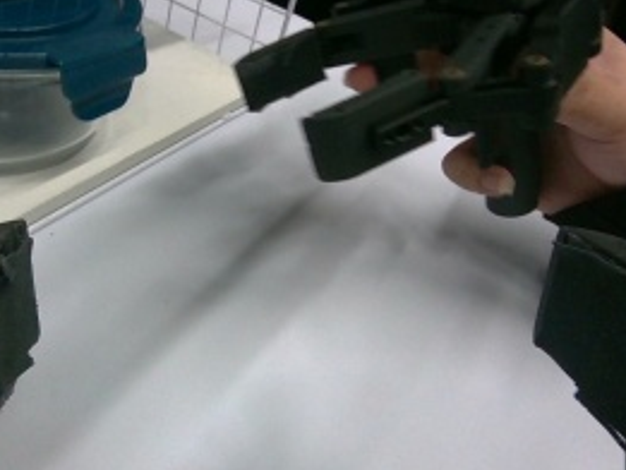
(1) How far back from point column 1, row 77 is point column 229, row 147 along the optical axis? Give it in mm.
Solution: 148 mm
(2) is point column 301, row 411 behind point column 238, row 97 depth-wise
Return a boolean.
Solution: false
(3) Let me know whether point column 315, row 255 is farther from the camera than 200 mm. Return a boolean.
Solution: true
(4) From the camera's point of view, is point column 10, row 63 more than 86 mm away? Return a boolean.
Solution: true
